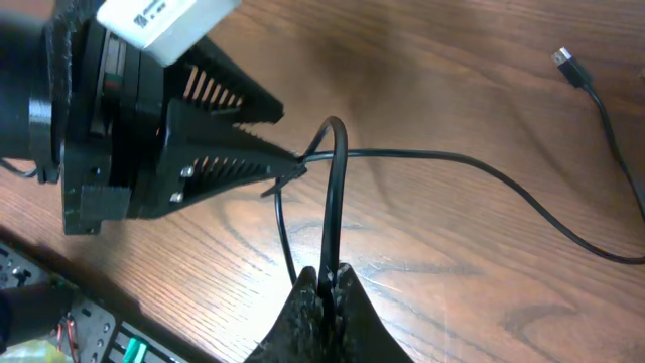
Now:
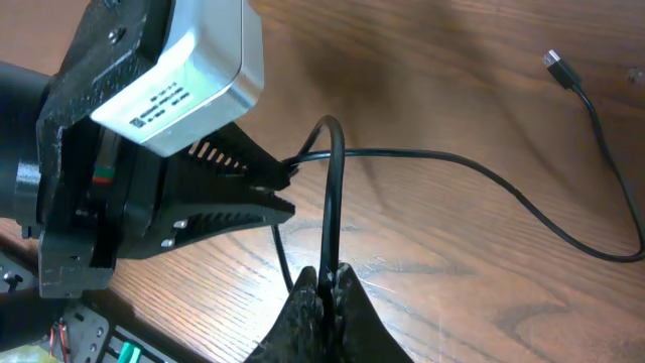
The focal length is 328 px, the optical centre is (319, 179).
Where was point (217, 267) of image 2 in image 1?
[222, 265]
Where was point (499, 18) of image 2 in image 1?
[508, 16]
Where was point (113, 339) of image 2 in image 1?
[119, 335]
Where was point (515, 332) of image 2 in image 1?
[522, 333]
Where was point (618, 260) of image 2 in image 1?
[628, 262]
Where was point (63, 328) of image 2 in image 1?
[71, 323]
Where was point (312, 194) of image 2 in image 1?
[318, 192]
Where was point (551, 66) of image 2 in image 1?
[562, 64]
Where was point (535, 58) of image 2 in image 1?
[546, 57]
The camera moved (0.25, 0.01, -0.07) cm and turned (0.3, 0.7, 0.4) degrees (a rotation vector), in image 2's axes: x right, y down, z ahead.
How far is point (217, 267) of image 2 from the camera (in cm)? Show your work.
In image 1: (222, 265)
Lens distortion: small
Corrected for the turn = (222, 265) rotated by (-0.3, -0.7, -0.4) degrees = (218, 268)
Parallax in x = 218 − 217 = 1 px, too small to triangulate
Depth by eye ≈ 37.9 cm
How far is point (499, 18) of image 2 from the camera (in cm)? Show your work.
In image 1: (508, 16)
Lens distortion: small
Corrected for the turn = (508, 16) rotated by (-0.3, -0.7, -0.4) degrees = (501, 18)
Parallax in x = 501 − 499 = 2 px, too small to triangulate
Depth by eye ≈ 33.8 cm
